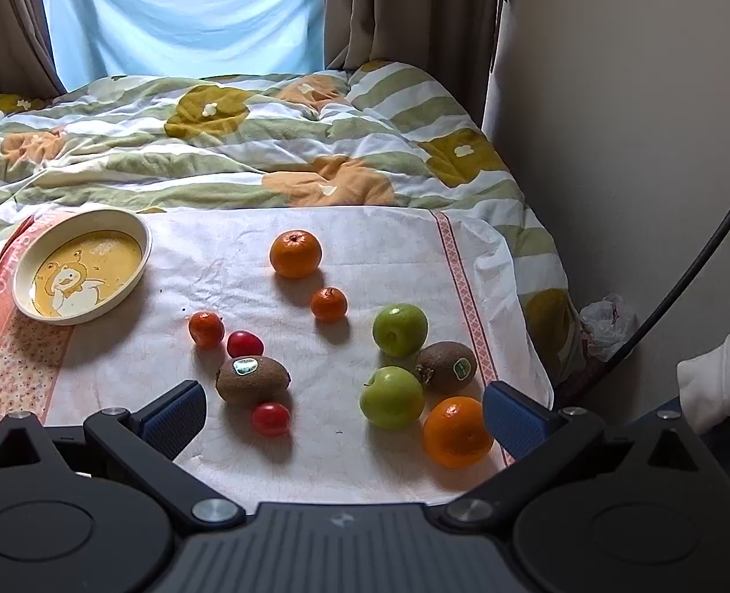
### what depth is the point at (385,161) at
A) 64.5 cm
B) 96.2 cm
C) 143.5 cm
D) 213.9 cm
B

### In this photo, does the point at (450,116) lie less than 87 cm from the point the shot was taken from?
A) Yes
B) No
B

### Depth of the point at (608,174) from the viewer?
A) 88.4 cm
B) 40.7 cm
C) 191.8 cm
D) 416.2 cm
A

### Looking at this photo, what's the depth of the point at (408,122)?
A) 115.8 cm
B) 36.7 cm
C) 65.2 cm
A

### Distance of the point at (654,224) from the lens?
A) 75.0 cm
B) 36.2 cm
A

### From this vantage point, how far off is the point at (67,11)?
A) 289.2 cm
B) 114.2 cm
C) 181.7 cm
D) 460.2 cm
B

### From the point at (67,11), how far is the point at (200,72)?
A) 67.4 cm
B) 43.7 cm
A

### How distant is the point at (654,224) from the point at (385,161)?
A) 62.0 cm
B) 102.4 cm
A

